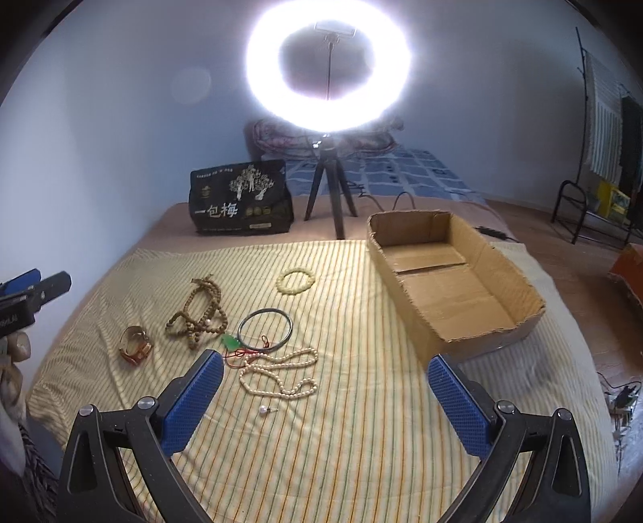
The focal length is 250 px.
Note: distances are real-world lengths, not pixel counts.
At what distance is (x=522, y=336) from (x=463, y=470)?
0.576ft

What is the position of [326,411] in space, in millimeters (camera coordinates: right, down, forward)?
(3, 126, 214)

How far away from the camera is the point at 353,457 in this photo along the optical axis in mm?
175

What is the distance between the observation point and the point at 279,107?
0.342 meters

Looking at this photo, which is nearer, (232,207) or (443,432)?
(443,432)

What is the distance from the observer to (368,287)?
1.134ft

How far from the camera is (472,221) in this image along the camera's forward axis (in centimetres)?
50.6

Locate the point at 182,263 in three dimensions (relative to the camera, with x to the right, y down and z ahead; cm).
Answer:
(-27.9, -3.1, 43.2)

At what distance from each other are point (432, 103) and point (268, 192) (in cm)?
148.5

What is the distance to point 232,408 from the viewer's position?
8.51 inches

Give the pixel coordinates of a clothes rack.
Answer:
(584,100)

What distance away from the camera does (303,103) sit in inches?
13.62

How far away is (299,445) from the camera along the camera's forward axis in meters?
0.187

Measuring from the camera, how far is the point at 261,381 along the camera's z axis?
0.242 m

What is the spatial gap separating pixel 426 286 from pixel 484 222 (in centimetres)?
33.5

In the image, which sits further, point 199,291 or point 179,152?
point 179,152

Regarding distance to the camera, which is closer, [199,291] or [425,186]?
[199,291]

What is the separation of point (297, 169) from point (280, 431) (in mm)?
976
